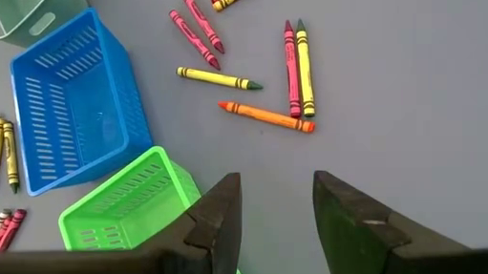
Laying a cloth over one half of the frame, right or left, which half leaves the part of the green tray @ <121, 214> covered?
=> Left.
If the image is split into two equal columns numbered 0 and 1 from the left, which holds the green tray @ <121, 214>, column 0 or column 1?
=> Column 0.
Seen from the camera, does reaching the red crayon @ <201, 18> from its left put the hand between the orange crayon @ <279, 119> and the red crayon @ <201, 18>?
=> No.
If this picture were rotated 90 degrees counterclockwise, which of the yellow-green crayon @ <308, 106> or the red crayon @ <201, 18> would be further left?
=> The red crayon.
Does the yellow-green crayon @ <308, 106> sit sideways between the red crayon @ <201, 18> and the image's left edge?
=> No.
